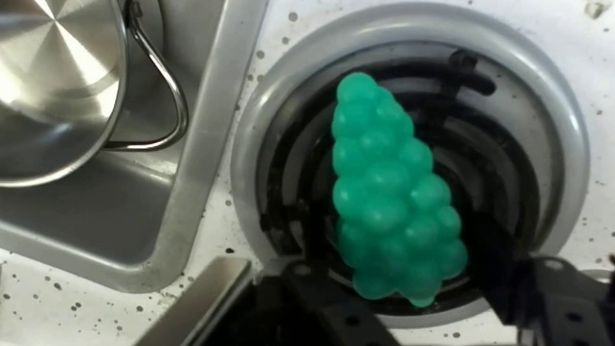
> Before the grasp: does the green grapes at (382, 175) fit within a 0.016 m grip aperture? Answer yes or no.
No.
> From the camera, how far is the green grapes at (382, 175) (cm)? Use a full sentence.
The estimated depth of the green grapes at (382, 175) from the camera is 14.2 cm.
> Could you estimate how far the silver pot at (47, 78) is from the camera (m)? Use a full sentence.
The distance from the camera to the silver pot at (47, 78) is 0.215 m.
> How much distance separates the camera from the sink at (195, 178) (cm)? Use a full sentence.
The estimated depth of the sink at (195, 178) from the camera is 19.5 cm.
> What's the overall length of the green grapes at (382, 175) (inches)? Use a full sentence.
Along its longest axis, the green grapes at (382, 175) measures 2.9 in.
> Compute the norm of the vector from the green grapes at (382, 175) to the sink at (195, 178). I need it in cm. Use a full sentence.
The direct distance between the green grapes at (382, 175) and the sink at (195, 178) works out to 8.8 cm.
